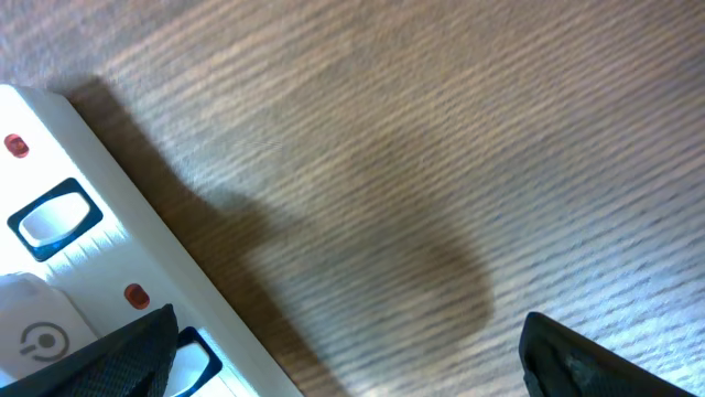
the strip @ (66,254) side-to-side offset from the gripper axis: Left: 0.08 meters.
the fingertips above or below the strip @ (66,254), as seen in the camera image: Below.
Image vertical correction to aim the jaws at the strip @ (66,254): Up.
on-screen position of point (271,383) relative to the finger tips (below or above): Below.
